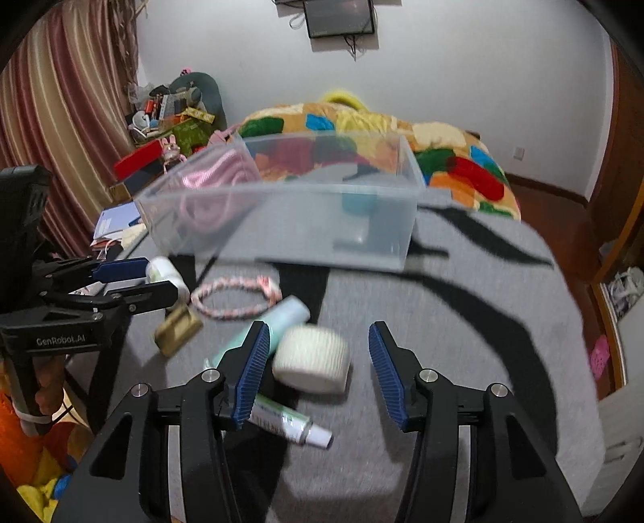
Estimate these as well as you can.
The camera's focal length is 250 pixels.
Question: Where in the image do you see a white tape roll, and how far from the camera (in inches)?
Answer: (312, 359), 4.3 in

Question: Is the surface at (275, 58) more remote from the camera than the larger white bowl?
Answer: I'd need a view that shows the larger white bowl, and this one doesn't.

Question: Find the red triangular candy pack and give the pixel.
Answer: I don't see any red triangular candy pack in this image.

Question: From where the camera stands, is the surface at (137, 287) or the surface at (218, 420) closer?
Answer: The surface at (218, 420)

